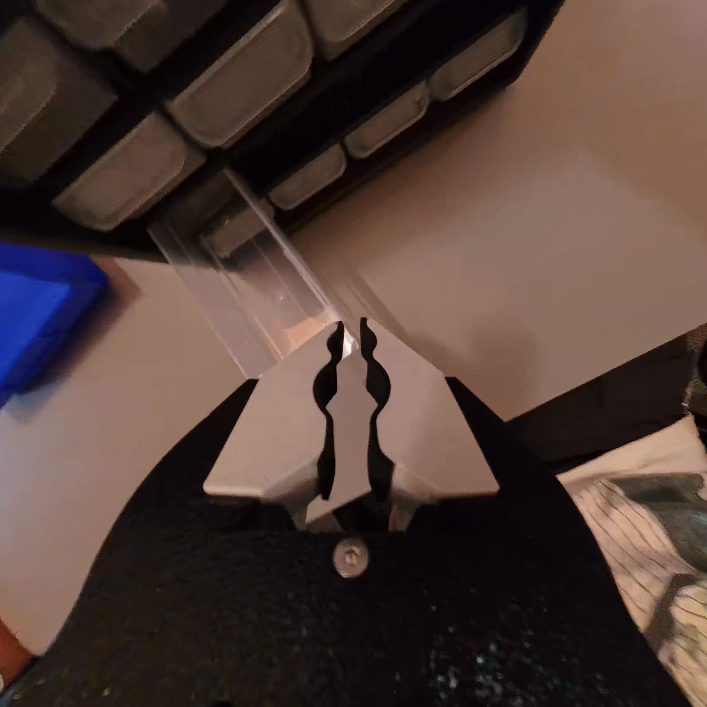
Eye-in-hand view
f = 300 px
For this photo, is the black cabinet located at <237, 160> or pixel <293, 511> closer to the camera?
pixel <293, 511>
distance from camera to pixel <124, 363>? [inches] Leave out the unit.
11.8
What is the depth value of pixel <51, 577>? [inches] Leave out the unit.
14.4
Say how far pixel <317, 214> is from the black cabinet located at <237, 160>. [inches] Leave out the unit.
4.0
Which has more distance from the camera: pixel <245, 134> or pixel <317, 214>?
pixel <317, 214>
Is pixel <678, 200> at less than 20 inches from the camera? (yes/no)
yes
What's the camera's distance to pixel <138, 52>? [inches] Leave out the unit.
3.4
